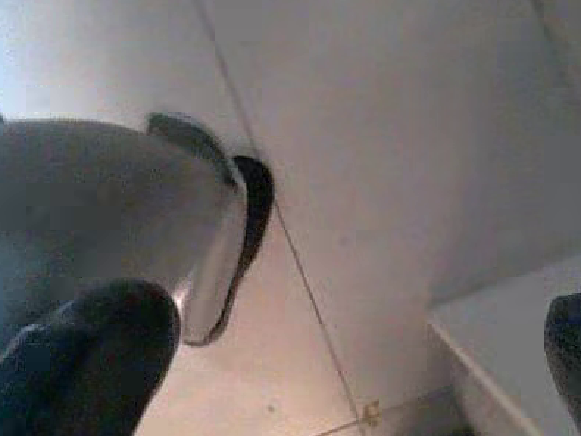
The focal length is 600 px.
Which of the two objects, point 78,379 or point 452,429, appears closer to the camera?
point 78,379

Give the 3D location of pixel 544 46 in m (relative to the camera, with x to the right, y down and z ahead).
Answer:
(0.258, -0.174, 0.602)

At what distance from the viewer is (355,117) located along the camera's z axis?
0.612m

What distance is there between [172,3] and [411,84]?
253 mm

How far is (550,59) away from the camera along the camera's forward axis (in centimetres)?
60.3

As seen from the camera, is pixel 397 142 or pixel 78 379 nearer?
pixel 78 379

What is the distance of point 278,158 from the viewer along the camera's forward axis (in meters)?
0.618

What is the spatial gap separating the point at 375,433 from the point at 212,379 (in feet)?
0.629

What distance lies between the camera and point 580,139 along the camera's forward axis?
609 mm

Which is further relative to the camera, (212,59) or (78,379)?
(212,59)

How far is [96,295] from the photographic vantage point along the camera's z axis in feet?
0.298

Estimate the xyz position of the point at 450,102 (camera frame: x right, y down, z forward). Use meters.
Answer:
(0.164, -0.117, 0.609)

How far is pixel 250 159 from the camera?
617 millimetres

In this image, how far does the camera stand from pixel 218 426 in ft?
2.130

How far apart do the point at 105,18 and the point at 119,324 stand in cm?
59.1

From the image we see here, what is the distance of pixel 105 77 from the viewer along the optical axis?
2.012 ft

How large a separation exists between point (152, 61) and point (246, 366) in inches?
13.16

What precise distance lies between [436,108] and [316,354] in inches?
11.38

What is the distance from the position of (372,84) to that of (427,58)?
6.1 cm

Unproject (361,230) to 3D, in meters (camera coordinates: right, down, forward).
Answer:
(0.074, 0.015, 0.623)

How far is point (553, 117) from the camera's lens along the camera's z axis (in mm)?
608
